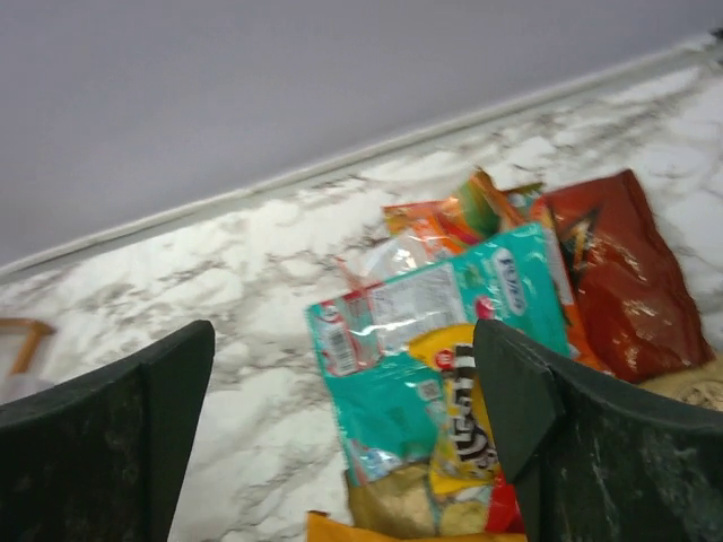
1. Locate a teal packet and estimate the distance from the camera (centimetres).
390,404, 29.6 centimeters
